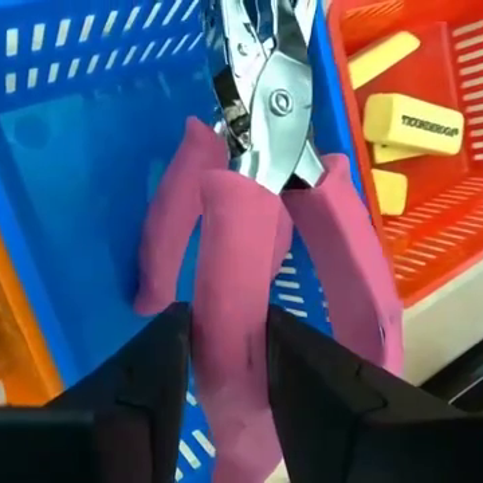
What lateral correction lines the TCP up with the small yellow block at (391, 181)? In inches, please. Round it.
4 right
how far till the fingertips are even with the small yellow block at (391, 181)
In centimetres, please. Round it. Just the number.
12
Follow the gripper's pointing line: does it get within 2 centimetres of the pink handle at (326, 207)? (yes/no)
No.
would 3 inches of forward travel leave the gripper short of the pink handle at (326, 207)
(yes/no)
No.
